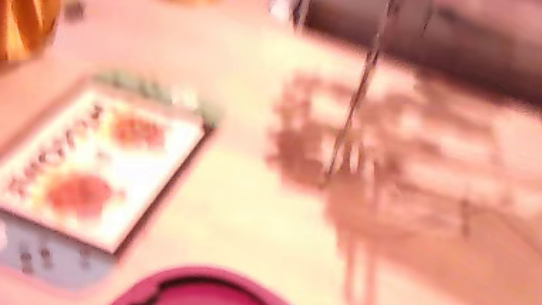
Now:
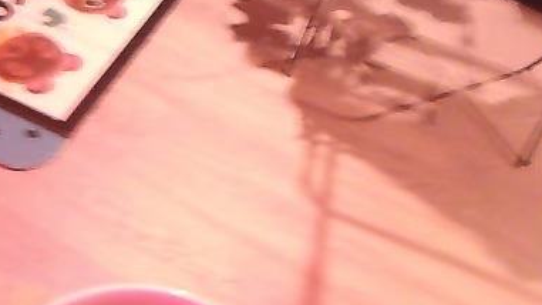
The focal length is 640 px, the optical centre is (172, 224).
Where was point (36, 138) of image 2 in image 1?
[88, 268]
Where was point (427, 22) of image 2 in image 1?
[453, 144]
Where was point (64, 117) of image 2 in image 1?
[114, 247]
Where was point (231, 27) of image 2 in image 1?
[265, 158]
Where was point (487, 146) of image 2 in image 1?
[526, 256]
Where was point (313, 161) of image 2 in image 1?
[354, 277]
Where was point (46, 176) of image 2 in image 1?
[98, 302]
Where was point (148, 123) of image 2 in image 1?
[192, 248]
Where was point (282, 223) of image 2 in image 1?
out of view
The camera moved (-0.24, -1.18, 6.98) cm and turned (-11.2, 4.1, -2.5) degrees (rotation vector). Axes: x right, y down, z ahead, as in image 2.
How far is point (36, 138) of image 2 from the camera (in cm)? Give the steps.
Match in image 1: (88, 268)
Lens distortion: small
With the camera's turn undone = (88, 268) rotated by (11.2, -4.1, 2.5) degrees = (41, 137)
Shift in x = 41 − 36 = 5 px, too small to triangulate
Depth by eye ≈ 124.4 cm
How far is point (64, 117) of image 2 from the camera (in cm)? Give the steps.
Match in image 1: (114, 247)
Lens distortion: small
With the camera's turn undone = (114, 247) rotated by (11.2, -4.1, 2.5) degrees = (68, 117)
Shift in x = 68 − 64 = 4 px, too small to triangulate
Depth by eye ≈ 129.4 cm
